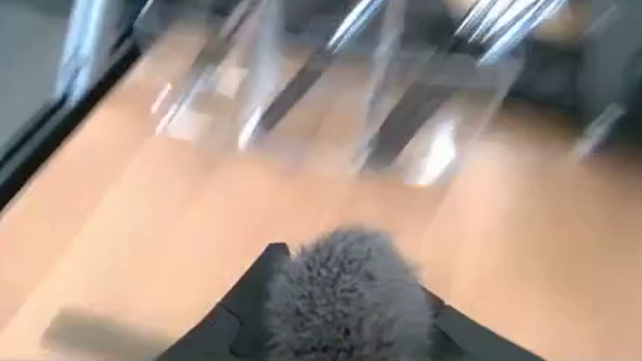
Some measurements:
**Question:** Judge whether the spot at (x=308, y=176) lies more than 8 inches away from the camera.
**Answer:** yes

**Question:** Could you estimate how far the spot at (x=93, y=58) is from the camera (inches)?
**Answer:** Estimated at 11.5 inches.

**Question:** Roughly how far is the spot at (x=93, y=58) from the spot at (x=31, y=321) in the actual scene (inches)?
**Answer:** Around 6.7 inches.

